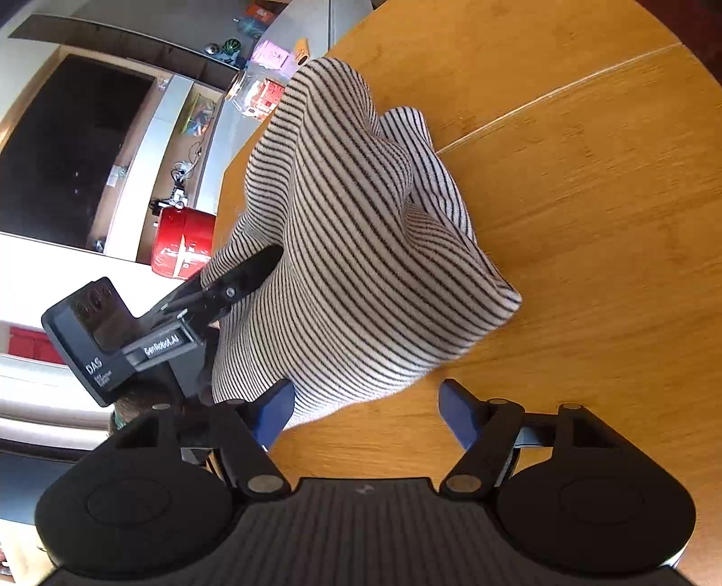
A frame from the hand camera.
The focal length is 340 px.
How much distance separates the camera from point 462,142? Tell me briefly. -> Roughly 178 mm from the viewpoint.
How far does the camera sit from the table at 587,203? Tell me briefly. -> It's about 122 mm away.
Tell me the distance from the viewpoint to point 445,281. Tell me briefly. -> Estimated at 132 mm.
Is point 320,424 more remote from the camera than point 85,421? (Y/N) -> N.
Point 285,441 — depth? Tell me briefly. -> 264 mm from the camera.
